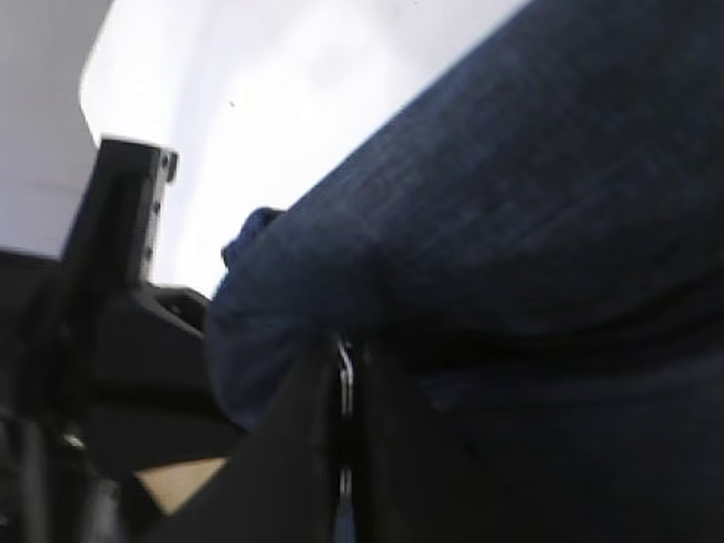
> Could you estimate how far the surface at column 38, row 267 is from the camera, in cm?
27.0 centimeters
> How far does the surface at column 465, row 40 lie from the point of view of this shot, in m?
0.373 meters
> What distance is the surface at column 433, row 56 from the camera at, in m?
0.388 meters
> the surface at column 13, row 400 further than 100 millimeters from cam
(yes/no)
yes
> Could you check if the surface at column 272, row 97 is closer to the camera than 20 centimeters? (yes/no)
no
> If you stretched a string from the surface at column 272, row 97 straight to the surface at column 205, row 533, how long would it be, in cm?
45.5 centimeters
